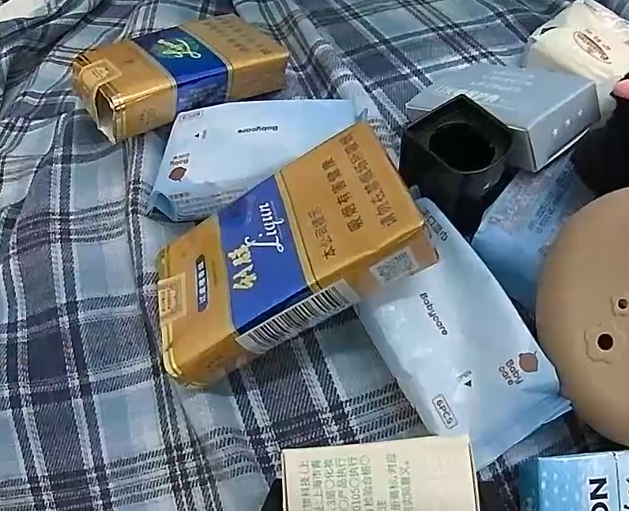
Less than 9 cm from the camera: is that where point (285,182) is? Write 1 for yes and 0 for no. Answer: 0
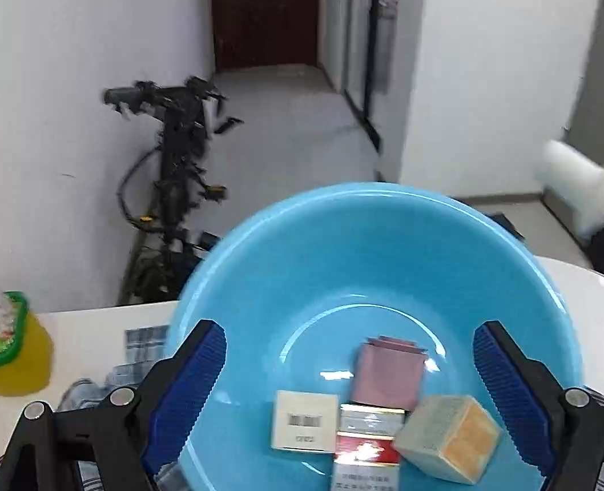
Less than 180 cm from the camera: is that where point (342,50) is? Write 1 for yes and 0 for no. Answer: 0
